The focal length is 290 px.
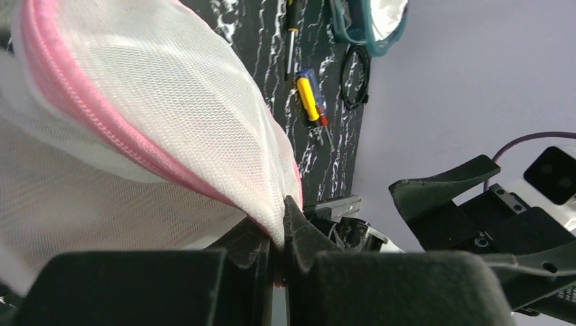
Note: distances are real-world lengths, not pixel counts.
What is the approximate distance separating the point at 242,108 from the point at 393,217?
734mm

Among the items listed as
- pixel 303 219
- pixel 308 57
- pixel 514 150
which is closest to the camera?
pixel 303 219

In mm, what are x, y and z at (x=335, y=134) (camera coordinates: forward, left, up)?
(645, -115, 68)

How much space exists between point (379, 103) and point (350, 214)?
31.0cm

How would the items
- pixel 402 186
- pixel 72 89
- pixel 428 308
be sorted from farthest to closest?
pixel 402 186, pixel 72 89, pixel 428 308

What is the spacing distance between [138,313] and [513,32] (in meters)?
0.84

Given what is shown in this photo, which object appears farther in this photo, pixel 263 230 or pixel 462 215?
pixel 462 215

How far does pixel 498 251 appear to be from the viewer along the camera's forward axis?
0.25m

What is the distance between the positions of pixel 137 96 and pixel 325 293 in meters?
0.09

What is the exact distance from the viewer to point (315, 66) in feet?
1.74

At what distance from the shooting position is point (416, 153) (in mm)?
737

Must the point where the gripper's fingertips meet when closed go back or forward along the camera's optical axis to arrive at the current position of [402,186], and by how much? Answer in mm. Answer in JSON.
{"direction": "forward", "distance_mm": 94}

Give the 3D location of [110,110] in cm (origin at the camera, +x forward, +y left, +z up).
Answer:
(8.6, 5.1, 1.6)

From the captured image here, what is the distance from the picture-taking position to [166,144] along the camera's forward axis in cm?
9.1

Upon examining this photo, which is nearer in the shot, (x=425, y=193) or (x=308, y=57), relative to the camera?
(x=425, y=193)

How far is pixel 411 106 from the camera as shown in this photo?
74.2cm

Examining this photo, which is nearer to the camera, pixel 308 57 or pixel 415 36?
pixel 308 57

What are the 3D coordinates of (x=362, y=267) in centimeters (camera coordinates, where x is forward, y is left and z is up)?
(3.3, -0.9, -1.1)

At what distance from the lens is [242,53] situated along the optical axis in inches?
14.89

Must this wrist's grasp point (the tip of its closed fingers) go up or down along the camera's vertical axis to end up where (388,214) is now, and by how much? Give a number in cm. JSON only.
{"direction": "down", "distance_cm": 11.3}

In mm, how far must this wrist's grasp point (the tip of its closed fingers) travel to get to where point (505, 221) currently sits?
230

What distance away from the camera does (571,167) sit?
0.25 m

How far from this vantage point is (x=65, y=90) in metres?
0.08

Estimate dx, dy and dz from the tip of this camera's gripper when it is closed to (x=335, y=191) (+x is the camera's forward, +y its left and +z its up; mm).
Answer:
(555, -130, -45)

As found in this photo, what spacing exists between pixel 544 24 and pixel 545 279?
0.63 meters

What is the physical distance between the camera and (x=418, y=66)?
732mm

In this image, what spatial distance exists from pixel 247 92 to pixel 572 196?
295mm
